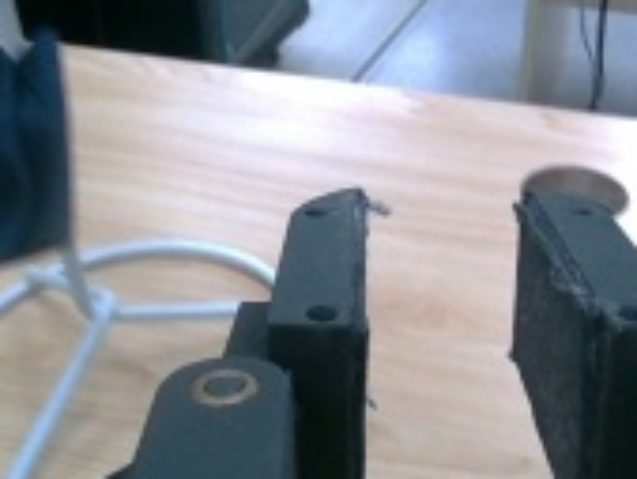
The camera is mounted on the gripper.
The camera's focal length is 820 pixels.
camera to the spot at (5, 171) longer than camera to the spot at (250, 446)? Yes.
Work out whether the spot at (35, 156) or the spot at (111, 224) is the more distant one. The spot at (111, 224).
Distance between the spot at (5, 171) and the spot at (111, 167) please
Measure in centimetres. About 26.0 centimetres.
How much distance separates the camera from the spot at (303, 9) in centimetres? About 209.7 centimetres.
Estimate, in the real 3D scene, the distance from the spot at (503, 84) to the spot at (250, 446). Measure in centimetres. About 189.2 centimetres.
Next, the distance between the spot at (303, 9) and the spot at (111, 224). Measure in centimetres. About 182.0 centimetres.
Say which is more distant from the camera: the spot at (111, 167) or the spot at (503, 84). The spot at (503, 84).
